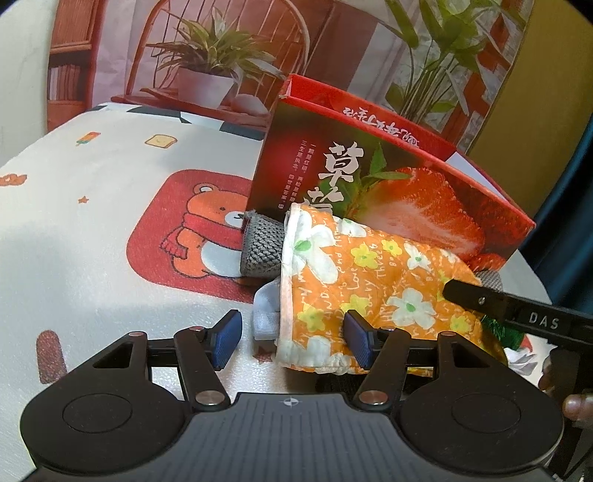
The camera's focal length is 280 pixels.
Operator: What is the distance between the camera and point column 104, row 260, in centimeters? Roughly is fine. Just the number.
Robot: 17
Operator: What's the range from the camera to point column 211, row 254, in centimeters? Roughly is fine. Just the number.
Robot: 21
Operator: Compute the depth of point column 429, row 71 in camera coordinates. I need it in centimeters. Roughly is fine. Just the number.
Robot: 49
